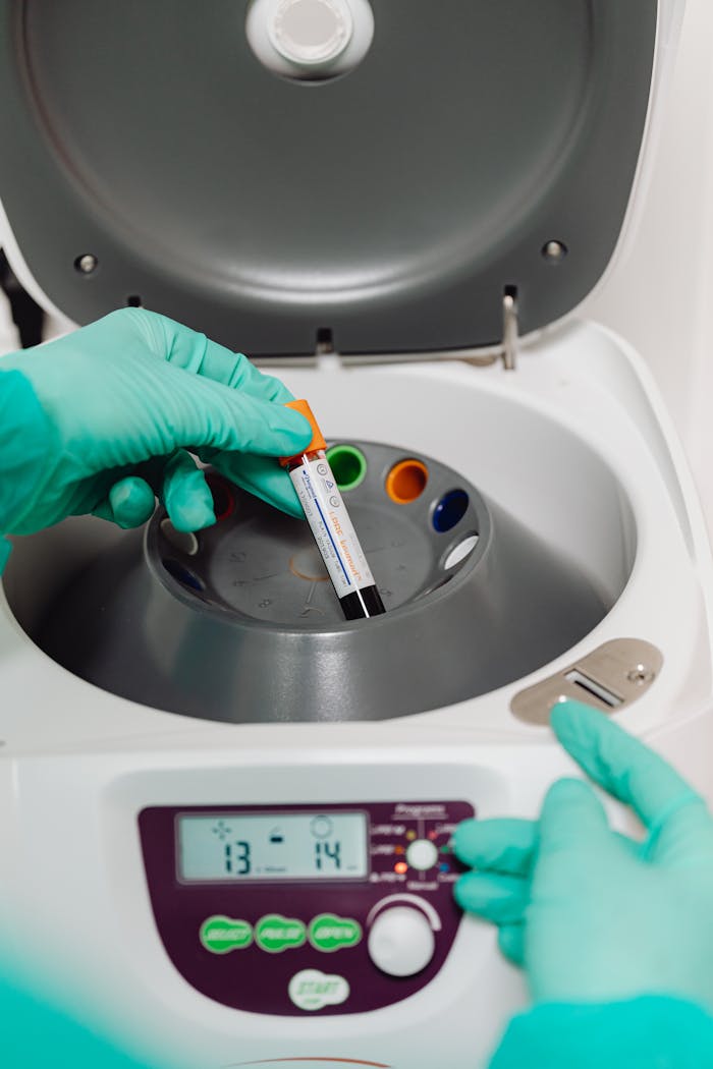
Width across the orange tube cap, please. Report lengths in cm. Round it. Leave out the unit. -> 2
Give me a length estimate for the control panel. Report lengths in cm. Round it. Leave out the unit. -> 11
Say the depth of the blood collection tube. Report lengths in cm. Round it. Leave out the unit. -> 75
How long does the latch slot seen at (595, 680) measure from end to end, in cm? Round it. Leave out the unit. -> 6
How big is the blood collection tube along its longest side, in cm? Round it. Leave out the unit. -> 10
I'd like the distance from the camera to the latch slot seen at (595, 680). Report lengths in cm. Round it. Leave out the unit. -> 67
